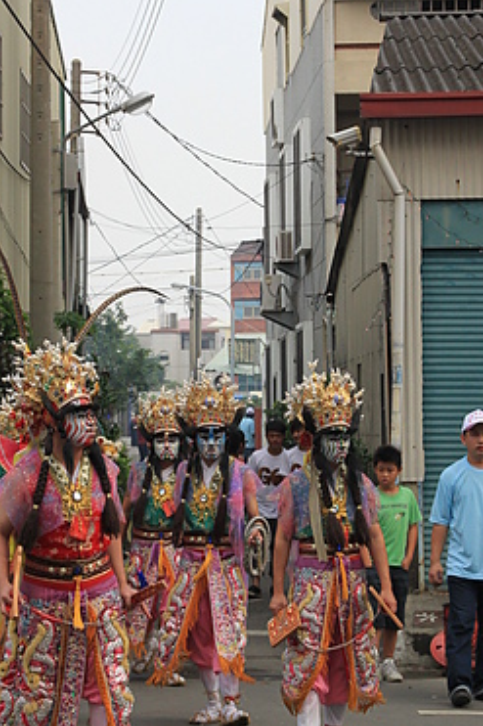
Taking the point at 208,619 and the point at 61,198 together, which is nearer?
the point at 208,619

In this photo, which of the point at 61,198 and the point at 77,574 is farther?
the point at 61,198

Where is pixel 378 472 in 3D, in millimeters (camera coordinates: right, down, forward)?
(1003, 802, 12677)

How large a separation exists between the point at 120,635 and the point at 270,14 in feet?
113

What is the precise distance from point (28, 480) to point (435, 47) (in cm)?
1186

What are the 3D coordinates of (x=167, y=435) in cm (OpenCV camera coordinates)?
(-54, 52, 1239)

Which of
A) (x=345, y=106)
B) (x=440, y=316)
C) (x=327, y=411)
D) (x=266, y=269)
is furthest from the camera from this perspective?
(x=266, y=269)

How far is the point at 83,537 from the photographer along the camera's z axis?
7541mm

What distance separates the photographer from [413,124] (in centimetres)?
1588

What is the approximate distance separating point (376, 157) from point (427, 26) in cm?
474

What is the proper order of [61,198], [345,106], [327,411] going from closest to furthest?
1. [327,411]
2. [345,106]
3. [61,198]

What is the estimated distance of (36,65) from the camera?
1852cm

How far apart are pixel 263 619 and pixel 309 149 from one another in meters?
14.7

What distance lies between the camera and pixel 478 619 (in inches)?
443

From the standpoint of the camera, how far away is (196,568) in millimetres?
11019

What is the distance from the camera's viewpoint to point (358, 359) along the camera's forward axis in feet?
67.9

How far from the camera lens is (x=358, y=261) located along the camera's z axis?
20258 millimetres

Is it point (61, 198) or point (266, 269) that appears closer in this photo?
point (61, 198)

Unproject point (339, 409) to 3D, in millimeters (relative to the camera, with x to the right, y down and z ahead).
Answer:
(535, 256, 9447)

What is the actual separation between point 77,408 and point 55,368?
204mm

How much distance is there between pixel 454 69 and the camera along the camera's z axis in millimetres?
17036

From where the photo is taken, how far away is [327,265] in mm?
28097

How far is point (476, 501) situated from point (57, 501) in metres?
4.25
